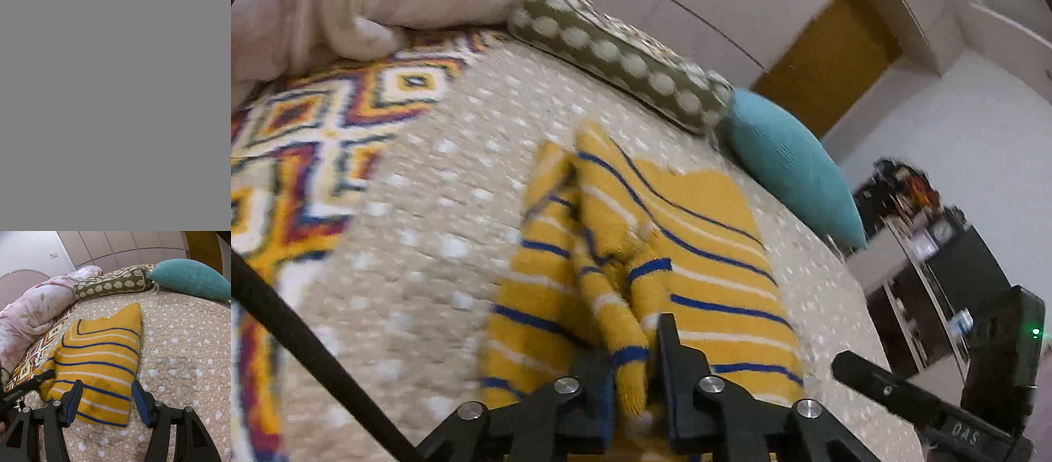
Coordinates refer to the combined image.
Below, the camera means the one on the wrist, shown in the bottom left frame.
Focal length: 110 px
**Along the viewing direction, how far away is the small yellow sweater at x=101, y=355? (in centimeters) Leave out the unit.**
19

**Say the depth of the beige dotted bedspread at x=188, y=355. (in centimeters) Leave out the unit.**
20

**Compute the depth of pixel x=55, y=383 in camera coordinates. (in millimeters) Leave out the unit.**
185

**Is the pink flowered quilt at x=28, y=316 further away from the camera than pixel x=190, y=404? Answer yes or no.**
yes

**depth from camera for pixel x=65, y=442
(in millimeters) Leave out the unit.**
134

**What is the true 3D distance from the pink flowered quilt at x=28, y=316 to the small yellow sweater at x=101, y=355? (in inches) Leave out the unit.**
17

